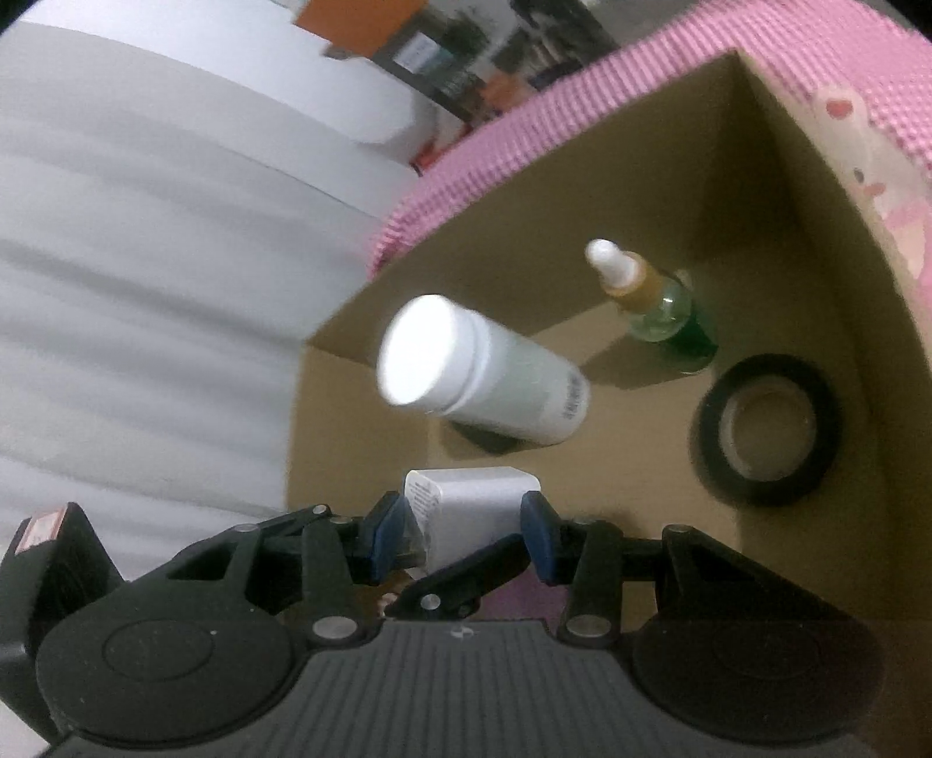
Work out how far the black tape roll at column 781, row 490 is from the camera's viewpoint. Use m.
about 0.153 m
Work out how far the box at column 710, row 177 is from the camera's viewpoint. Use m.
about 0.152 m
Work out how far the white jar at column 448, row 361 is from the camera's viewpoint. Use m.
about 0.188 m
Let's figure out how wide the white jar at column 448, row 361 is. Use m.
about 0.051 m
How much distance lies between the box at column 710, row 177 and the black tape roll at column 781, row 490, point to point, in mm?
about 140 mm
